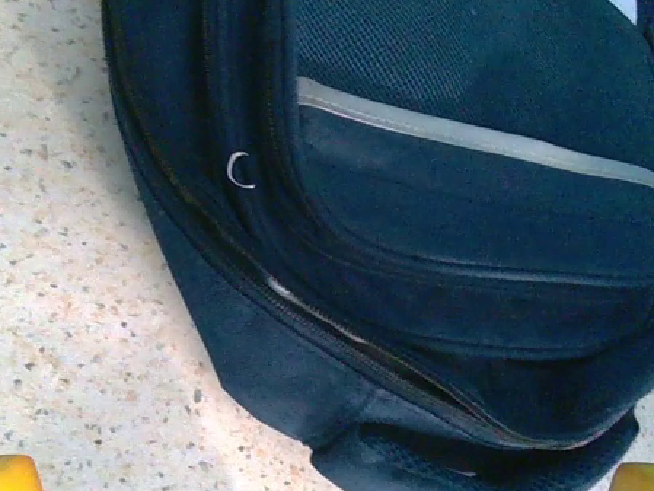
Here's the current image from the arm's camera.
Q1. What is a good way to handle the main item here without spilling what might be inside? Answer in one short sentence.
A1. Close the open zip before lifting the backpack, and keep it upright.

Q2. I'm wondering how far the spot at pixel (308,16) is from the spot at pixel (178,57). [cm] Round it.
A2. 5 cm

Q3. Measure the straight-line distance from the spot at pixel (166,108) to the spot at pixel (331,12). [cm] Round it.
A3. 7 cm

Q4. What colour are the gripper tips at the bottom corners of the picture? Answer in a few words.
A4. Yellow-orange

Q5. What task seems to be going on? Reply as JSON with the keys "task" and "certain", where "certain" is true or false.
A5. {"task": "approaching or handling a backpack with a gripper", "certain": false}

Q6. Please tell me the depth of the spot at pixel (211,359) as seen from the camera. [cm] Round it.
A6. 21 cm

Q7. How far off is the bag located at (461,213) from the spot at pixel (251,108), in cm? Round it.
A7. 9 cm

